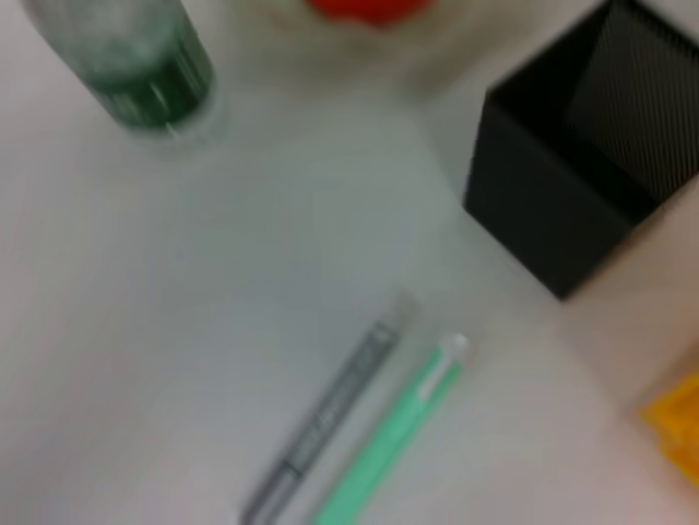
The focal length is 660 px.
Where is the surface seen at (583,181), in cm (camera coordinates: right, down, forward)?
(7.9, -2.9, 23.1)

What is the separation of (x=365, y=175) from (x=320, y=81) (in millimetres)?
64

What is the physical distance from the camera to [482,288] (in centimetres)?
32.2

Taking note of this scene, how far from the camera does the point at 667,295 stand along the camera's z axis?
1.036ft

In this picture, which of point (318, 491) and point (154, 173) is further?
point (154, 173)

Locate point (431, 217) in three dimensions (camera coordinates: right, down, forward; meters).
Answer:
(0.038, -0.024, 0.336)

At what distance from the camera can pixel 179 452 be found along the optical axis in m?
0.31

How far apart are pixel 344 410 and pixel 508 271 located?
10.4 centimetres

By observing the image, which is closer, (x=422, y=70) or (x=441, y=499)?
(x=441, y=499)

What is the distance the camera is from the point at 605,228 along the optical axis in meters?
0.24

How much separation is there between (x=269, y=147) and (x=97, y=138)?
96mm

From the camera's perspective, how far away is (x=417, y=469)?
298 mm

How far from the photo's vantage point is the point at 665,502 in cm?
28.8

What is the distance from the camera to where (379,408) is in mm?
308

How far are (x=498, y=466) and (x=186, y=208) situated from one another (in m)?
0.20

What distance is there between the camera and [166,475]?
305 mm

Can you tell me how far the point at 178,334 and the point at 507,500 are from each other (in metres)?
0.17

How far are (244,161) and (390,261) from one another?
9.8cm

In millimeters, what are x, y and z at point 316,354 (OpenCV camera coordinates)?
(-20, 44, 317)

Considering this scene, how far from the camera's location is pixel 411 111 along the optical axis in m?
0.36
